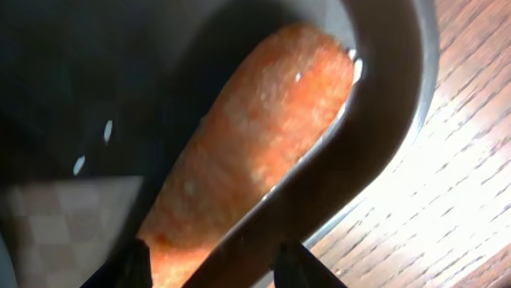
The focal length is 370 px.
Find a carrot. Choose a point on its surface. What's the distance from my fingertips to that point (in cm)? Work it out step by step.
Where the fingertips would meet: pixel (205, 258), depth ~ 9.5 cm
Carrot: pixel (241, 160), depth ~ 9.0 cm
Ahead = object depth - fingertip depth = 9.0 - 9.5 = -0.5 cm
Right of the fingertips ~ 0.9 cm
Down from the fingertips ~ -2.6 cm
Total distance = sqrt(ahead**2 + right**2 + down**2) = sqrt((-0.5)**2 + 0.9**2 + (-2.6)**2) = 2.8 cm
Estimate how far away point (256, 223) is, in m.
0.124
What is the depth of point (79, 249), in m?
0.130
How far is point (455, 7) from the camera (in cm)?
10.4
